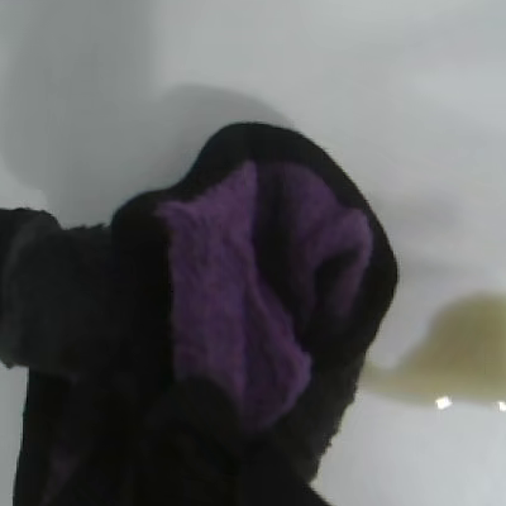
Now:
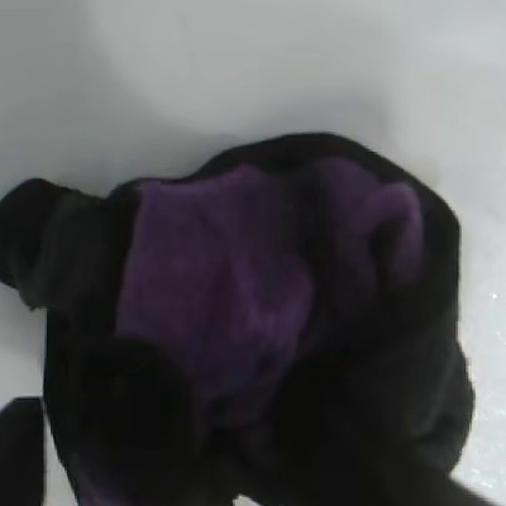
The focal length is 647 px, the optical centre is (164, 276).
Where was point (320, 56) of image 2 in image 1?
out of view
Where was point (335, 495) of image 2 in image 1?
on the gripper
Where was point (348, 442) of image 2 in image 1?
on the gripper
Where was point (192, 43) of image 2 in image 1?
out of view
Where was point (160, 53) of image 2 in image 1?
out of view
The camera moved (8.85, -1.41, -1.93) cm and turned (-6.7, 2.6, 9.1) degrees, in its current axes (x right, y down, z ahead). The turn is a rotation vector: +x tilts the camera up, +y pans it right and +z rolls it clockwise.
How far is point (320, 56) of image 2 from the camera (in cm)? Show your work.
Same point in image 1: out of view, so can't triangulate
Depth ≈ 14.9 cm
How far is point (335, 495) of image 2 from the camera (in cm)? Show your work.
Same point in image 1: it moves with the camera, so can't triangulate
Depth ≈ 9.6 cm
